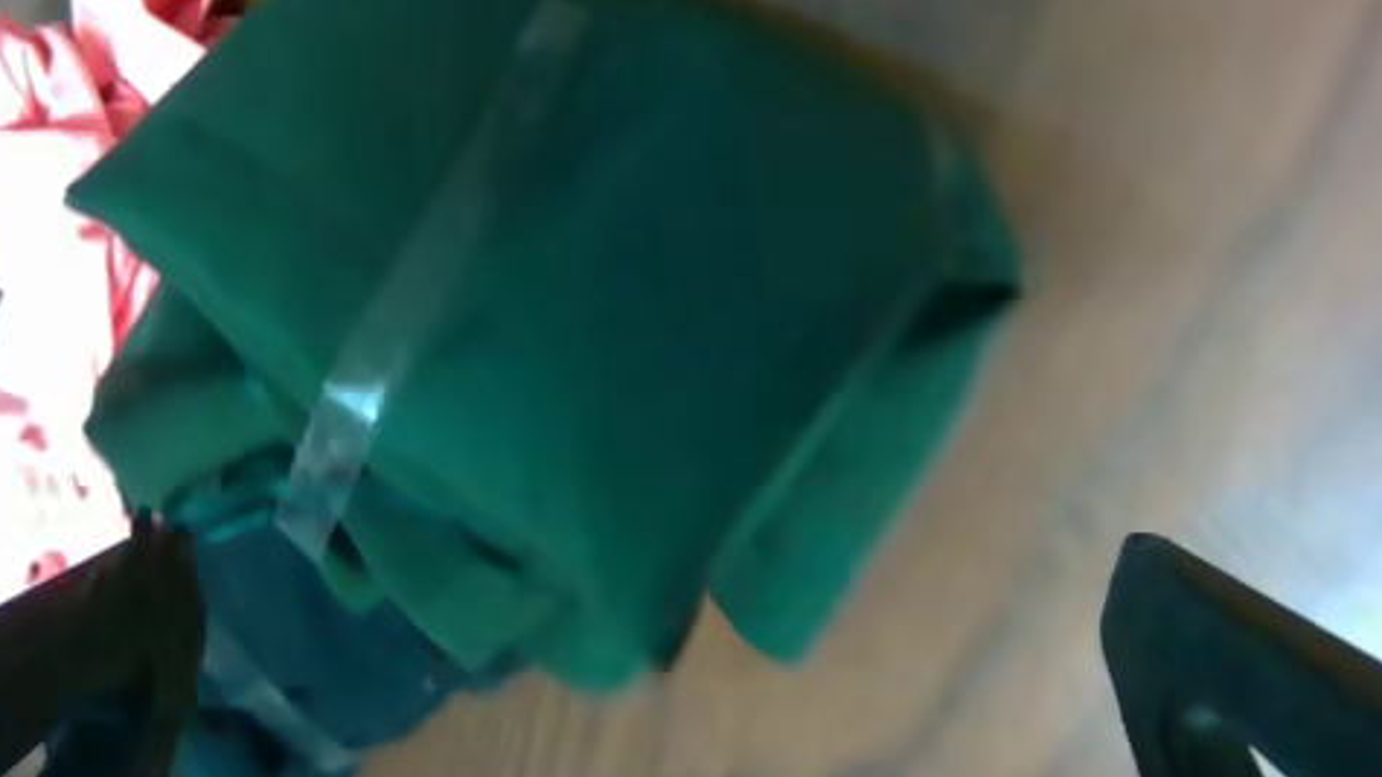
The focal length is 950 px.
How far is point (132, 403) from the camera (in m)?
0.188
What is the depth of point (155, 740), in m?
0.087
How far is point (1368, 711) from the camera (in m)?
0.062
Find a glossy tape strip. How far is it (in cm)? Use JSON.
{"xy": [417, 266], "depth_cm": 17.4}
